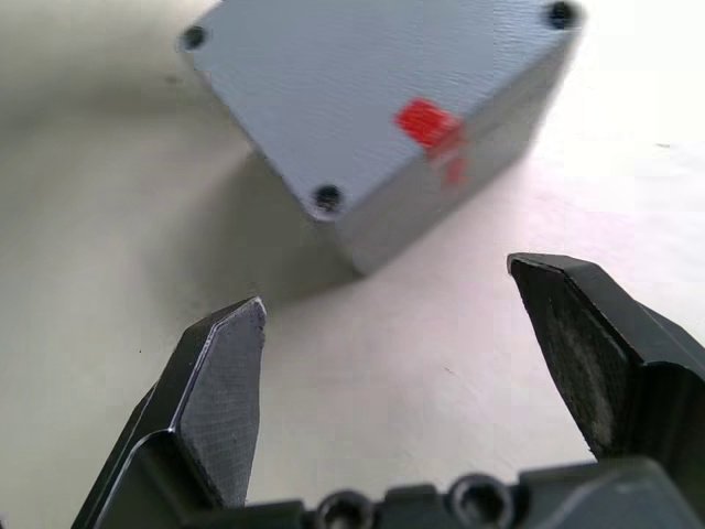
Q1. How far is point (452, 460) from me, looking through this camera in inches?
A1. 4.9 inches

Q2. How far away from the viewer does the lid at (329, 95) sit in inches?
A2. 3.8 inches

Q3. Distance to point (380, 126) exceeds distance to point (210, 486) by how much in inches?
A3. 1.1 inches

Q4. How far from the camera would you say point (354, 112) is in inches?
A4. 3.8 inches

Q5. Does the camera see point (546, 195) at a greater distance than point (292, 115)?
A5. yes

